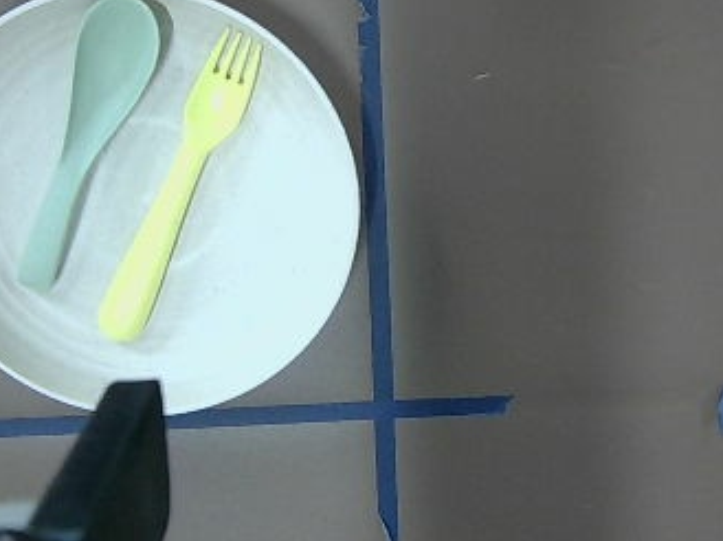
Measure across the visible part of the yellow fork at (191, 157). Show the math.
Physical size ≈ 15.5 cm
Opposite edges: (108, 337), (247, 38)
Size in the image = sqrt((247 - 108)^2 + (337 - 38)^2) = 330 px
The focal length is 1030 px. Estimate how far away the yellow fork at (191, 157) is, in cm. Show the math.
Distance = focal length * physical size / size in the image = 1030 * 15.5 / 330 = 48.4 cm
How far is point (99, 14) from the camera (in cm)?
45.8
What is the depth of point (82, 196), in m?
0.478
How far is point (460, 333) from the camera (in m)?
0.498
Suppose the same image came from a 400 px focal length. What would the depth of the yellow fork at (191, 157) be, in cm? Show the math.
Distance = focal length * physical size / size in the image = 400 * 15.5 / 330 = 18.8 cm
